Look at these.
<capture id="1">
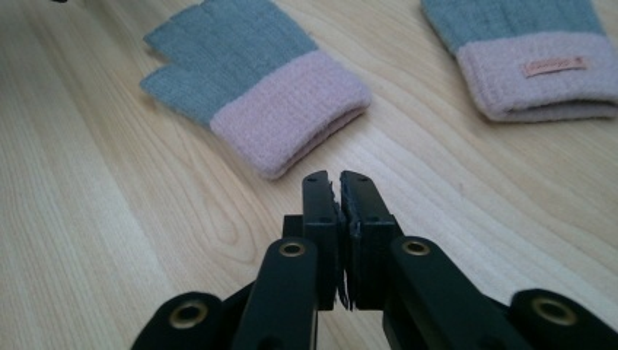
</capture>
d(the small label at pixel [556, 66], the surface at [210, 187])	19.5 cm
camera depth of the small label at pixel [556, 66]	16.7 cm
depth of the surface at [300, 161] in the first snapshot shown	17.5 cm
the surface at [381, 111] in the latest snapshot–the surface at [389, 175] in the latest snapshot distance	4.3 cm
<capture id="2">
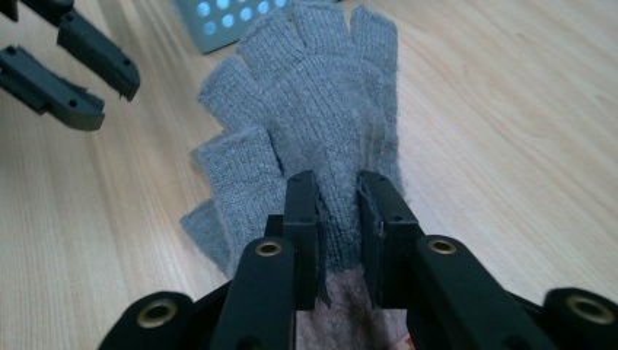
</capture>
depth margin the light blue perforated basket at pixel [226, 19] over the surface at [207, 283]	6.5 cm
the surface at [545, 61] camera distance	24.5 cm
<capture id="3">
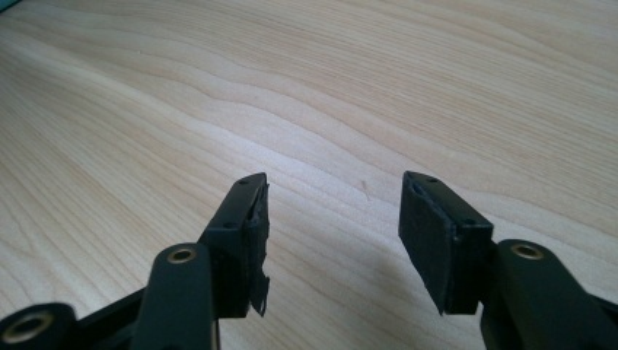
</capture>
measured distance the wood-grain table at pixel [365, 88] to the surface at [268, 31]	7.7 cm
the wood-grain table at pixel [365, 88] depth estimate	16.7 cm
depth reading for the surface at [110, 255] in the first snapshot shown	15.6 cm
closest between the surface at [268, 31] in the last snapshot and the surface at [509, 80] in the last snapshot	the surface at [509, 80] in the last snapshot
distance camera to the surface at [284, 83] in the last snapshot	17.4 cm
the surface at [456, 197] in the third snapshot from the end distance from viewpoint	15.9 cm
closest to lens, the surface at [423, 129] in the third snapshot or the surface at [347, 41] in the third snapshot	the surface at [423, 129] in the third snapshot
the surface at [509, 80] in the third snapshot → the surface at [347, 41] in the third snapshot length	9.0 cm
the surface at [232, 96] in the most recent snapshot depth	17.2 cm
